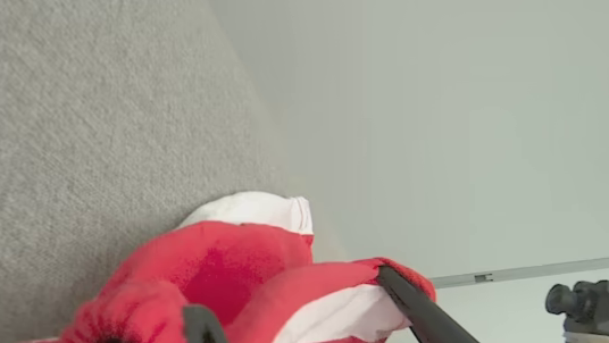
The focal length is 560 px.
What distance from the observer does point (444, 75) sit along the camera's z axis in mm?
858

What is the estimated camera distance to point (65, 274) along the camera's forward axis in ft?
0.522

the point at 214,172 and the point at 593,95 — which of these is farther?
the point at 593,95

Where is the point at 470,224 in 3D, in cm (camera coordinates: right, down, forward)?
(31.5, 10.8, 116.8)

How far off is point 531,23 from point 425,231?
492 mm

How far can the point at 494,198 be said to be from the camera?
3.590ft

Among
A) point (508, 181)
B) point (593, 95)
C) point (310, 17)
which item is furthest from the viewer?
point (508, 181)

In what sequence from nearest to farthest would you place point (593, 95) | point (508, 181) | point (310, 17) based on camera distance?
point (310, 17) → point (593, 95) → point (508, 181)

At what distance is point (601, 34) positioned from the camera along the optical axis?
81.8 cm

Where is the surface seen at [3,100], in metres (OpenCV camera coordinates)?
(-0.085, -0.022, 0.152)

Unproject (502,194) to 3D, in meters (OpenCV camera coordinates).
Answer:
(0.344, 0.048, 1.090)

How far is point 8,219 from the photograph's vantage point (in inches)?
5.54

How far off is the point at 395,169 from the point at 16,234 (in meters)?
0.912

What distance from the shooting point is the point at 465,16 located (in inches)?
30.78

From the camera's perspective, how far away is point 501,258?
126.6 centimetres

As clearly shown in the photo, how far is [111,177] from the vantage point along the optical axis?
199 mm

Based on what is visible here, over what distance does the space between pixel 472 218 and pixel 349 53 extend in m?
0.487

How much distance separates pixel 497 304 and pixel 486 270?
6.58 inches

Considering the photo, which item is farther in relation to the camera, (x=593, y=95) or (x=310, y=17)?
(x=593, y=95)

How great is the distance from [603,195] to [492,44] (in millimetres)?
445

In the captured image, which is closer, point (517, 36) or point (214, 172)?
point (214, 172)

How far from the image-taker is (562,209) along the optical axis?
1128 millimetres

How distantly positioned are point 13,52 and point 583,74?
844 mm
